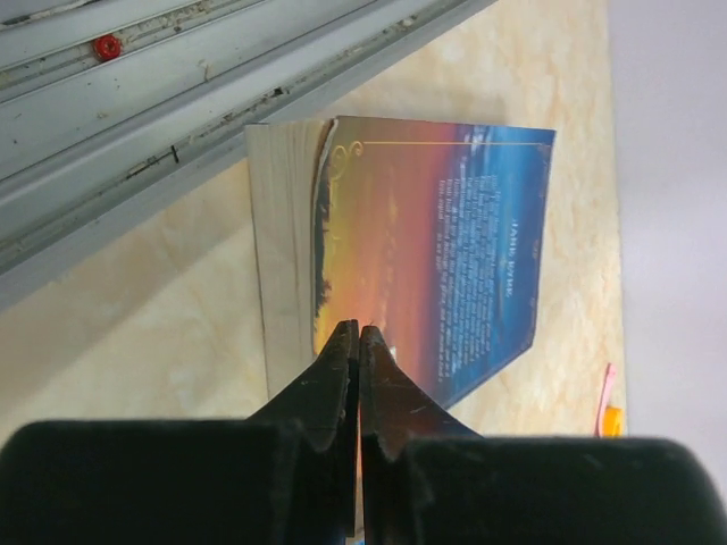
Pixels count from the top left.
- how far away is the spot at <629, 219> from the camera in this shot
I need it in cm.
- roughly 57.1 cm
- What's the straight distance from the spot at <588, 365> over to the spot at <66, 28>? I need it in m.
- roughly 0.558 m
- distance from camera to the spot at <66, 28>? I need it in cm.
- roughly 17.1 cm
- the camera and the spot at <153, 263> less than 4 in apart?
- no
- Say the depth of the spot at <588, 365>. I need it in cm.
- roughly 55.3 cm
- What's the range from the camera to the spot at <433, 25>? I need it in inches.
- roughly 10.3 in
